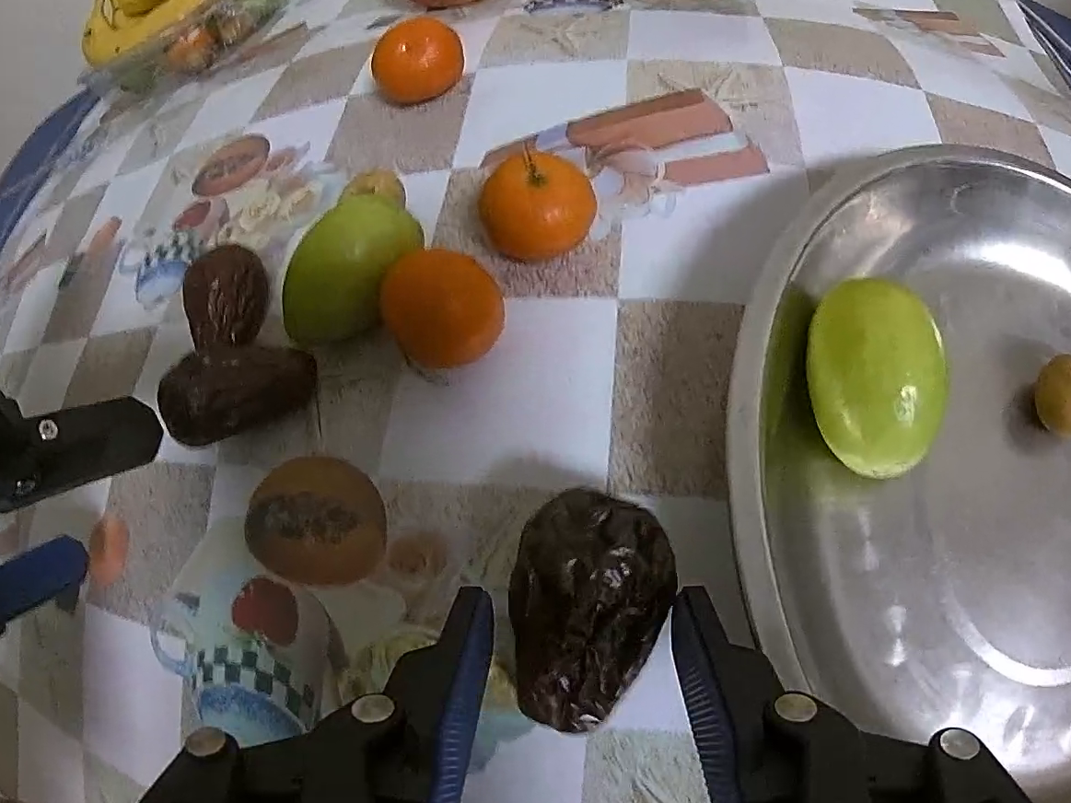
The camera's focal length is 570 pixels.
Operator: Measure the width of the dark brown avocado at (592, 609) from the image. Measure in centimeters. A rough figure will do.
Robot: 3 centimeters
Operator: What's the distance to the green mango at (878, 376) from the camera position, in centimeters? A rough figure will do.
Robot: 12 centimeters
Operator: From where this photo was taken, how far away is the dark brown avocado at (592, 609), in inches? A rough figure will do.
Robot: 4 inches
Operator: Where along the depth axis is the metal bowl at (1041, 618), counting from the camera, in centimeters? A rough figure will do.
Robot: 12 centimeters
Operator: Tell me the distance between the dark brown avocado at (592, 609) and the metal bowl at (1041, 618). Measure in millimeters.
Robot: 141 millimeters
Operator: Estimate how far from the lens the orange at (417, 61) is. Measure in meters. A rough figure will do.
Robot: 0.18 meters
